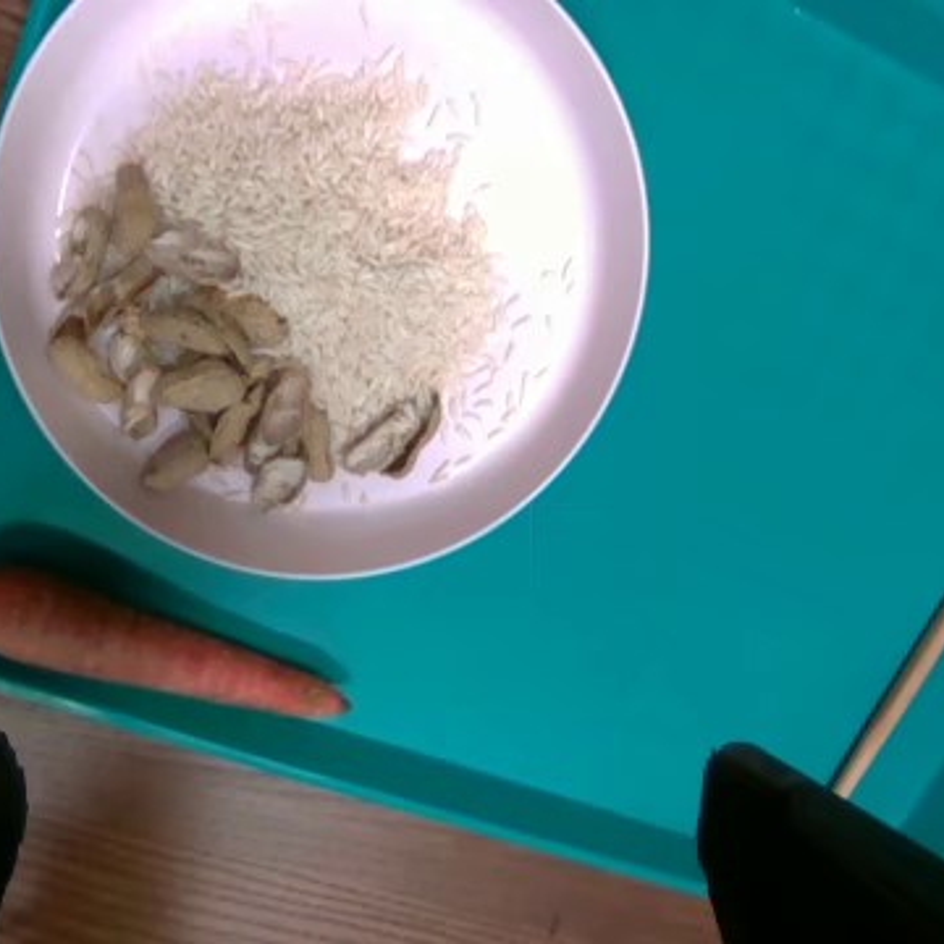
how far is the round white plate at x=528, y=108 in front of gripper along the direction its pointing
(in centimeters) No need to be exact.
about 20 centimeters

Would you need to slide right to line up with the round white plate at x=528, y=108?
yes

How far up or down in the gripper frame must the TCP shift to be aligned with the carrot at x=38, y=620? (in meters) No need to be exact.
0.08 meters down

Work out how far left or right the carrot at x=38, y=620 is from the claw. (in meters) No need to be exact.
0.10 meters left

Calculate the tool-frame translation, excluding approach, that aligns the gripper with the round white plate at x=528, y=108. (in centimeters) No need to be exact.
5 centimeters right; 6 centimeters up

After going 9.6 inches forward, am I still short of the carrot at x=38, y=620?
no

